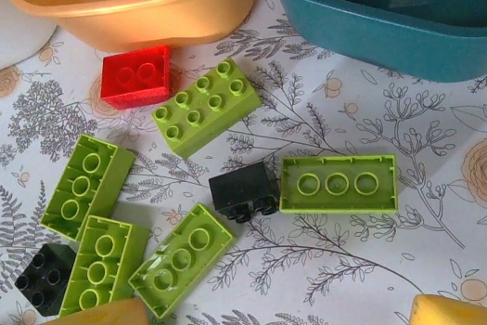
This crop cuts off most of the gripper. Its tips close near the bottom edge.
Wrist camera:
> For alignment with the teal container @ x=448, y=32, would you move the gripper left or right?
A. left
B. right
B. right
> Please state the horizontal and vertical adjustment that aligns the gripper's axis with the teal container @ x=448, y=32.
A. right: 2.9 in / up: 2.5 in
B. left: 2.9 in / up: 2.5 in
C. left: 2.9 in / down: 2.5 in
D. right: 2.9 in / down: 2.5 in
A. right: 2.9 in / up: 2.5 in
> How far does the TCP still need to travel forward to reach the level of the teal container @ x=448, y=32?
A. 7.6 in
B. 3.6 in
B. 3.6 in
